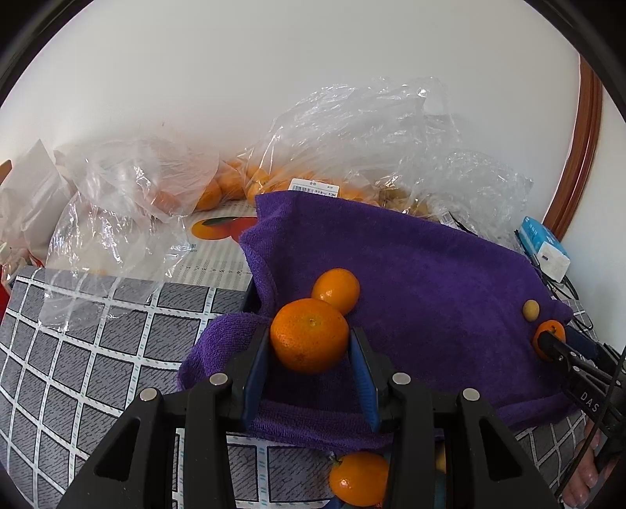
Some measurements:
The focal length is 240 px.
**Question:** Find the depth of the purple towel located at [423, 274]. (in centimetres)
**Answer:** 22.1

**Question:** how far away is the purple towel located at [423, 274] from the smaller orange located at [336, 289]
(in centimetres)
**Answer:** 11.7

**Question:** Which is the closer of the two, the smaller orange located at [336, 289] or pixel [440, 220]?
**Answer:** smaller orange located at [336, 289]

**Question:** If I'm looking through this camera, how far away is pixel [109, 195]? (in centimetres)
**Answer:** 16.9

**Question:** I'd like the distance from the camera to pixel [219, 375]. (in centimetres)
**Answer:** 7.7

